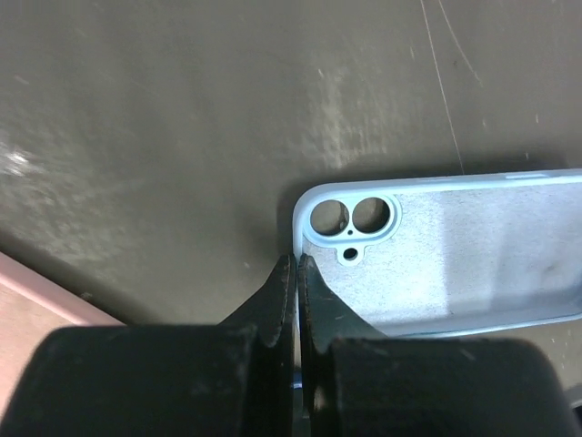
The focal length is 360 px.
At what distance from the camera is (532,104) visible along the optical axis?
155 mm

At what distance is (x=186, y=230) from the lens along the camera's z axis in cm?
13.8

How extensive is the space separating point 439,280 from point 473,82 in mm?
89

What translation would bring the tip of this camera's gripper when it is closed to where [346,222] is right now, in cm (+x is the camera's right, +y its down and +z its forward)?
(2.1, -1.8, 0.0)

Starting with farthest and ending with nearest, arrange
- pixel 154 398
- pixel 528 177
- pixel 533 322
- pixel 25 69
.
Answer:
pixel 533 322
pixel 528 177
pixel 25 69
pixel 154 398

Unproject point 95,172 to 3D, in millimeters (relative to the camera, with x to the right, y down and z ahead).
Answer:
(-70, -16, 123)

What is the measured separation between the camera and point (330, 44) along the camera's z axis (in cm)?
12.6

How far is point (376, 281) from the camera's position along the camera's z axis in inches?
6.39

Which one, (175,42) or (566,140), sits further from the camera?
(566,140)

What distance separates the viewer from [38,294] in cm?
12.3

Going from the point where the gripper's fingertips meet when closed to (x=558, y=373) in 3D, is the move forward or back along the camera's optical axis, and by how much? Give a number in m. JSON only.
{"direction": "forward", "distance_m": 0.086}

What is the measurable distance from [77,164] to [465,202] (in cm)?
15.3

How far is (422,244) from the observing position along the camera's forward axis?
0.159 metres

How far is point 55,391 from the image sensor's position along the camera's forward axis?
31 millimetres

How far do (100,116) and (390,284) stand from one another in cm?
13.5

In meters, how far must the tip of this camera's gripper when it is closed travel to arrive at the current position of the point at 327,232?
0.019

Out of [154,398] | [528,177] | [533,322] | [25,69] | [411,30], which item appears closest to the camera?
[154,398]

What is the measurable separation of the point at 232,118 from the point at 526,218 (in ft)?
0.461

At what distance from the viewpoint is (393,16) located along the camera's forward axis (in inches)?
5.02

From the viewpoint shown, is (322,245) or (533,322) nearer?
(322,245)

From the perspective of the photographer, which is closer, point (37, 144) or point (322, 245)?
point (37, 144)

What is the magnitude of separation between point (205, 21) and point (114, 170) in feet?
0.194

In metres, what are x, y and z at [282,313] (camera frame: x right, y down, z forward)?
(-0.003, 0.023, 0.086)

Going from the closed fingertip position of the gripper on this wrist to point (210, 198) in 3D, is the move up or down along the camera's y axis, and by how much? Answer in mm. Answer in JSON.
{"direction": "up", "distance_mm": 27}

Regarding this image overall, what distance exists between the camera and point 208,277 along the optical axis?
14.8 cm

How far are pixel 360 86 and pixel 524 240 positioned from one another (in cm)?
11.0

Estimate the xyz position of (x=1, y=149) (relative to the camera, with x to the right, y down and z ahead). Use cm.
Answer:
(-9.5, -2.2, 11.4)
